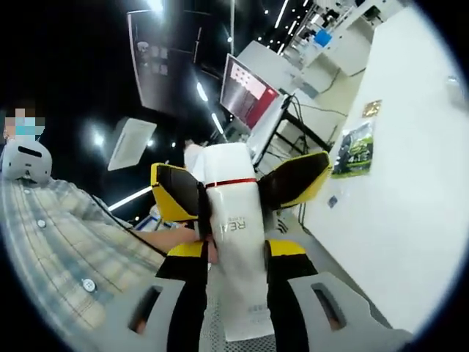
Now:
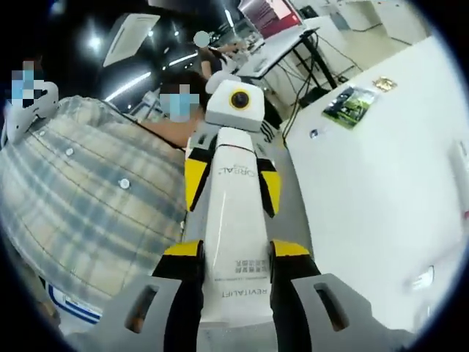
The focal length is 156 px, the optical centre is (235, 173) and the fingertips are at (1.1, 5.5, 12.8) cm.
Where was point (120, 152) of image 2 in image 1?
[94, 248]
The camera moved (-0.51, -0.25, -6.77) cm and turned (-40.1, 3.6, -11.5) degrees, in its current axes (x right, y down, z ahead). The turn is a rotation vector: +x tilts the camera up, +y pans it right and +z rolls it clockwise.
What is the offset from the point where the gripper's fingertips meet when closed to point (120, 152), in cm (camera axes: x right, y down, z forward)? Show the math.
In image 1: (94, 248)
Lens distortion: too large to triangulate
Depth by eye: about 18.5 cm
Right of the camera: about -17.3 cm
Down from the camera: about -3.2 cm
Offset = (right, down, depth) - fingertips = (-17.3, -3.2, 18.5) - (1.1, 5.5, 12.8) = (-18.4, -8.7, 5.7) cm
Would closing now pinch that exact spot? no
